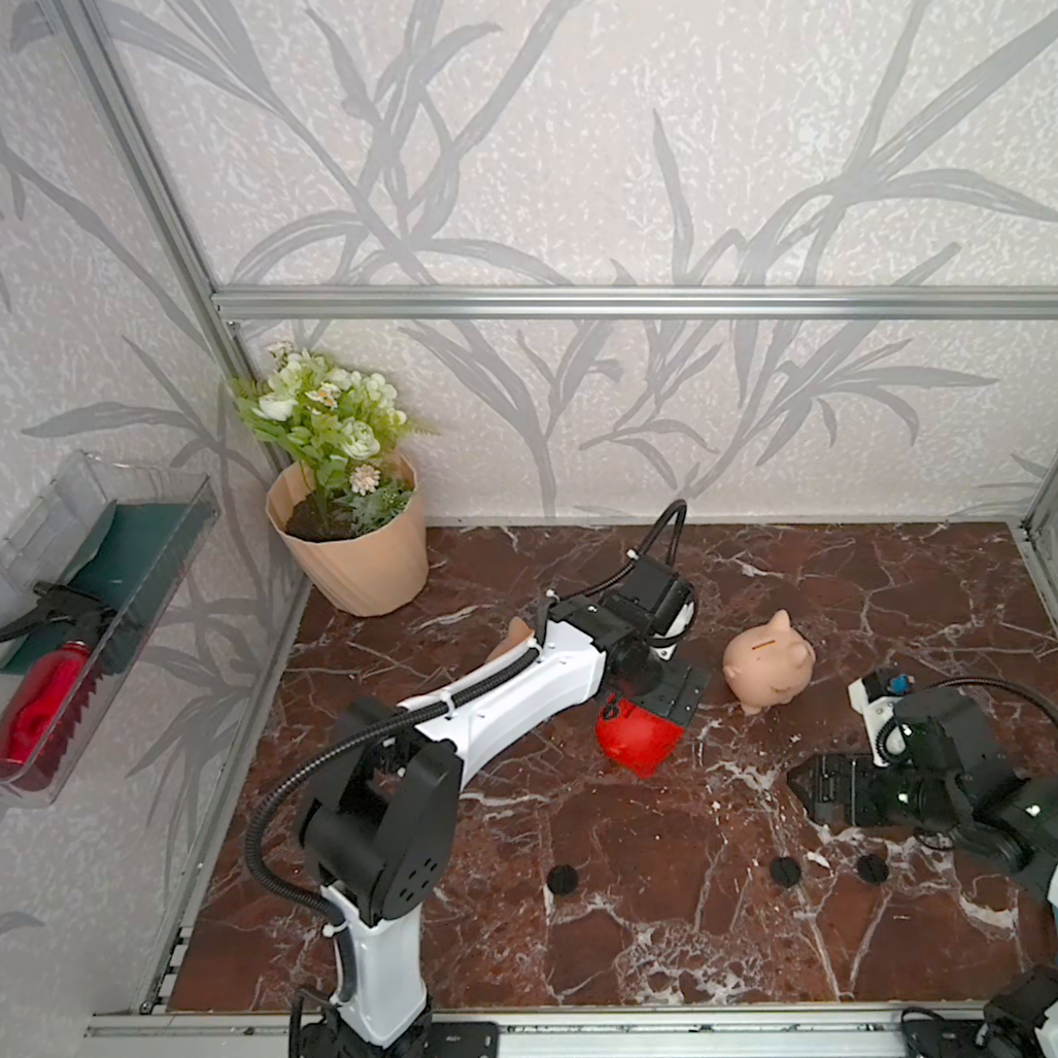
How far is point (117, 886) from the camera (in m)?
0.820
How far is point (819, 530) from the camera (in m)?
1.230
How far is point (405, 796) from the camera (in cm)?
48.1
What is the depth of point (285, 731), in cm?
99.4
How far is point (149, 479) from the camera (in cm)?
87.7
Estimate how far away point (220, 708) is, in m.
1.018
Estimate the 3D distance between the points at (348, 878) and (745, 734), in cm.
59.3
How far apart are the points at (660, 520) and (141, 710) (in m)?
0.631
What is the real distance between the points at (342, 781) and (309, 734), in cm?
55.1
